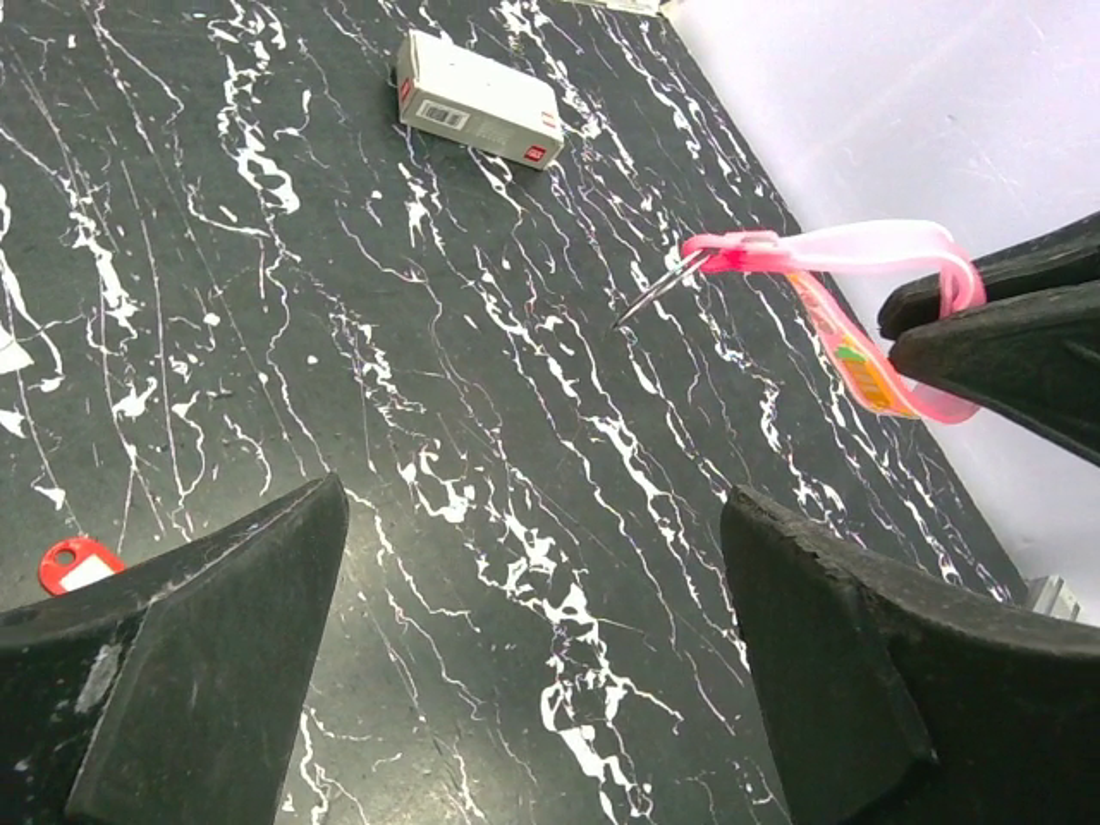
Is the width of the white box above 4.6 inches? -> No.
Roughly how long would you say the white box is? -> ~4.7 inches.
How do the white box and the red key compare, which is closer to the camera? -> The red key.
